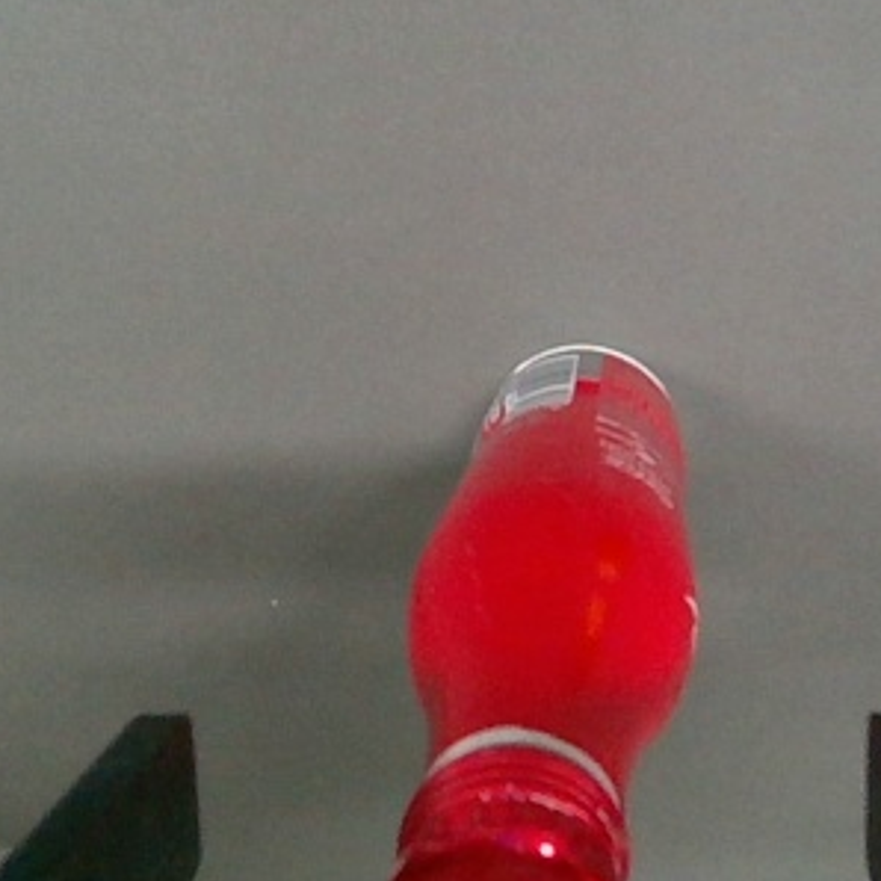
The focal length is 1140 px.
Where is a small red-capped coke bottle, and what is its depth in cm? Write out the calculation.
Location: (548, 654)
Opposite edges: (413, 675), (681, 694)
Size in the image = √((681 - 413)² + (694 - 675)²) = 269 px
Actual size ≈ 4.0 cm
Distance from the camera = focal length · actual size / size in the image = 1140 · 4.0 / 269 = 17.0 cm
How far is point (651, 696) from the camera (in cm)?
16.3
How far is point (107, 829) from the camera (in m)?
0.115
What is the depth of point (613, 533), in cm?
17.8
